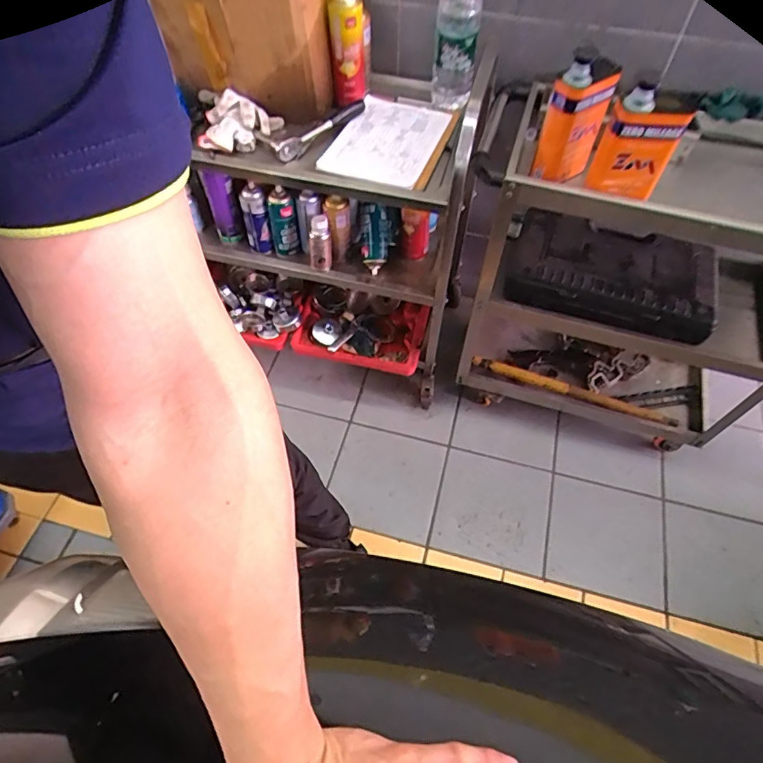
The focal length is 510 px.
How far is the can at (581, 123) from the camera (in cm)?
91.7
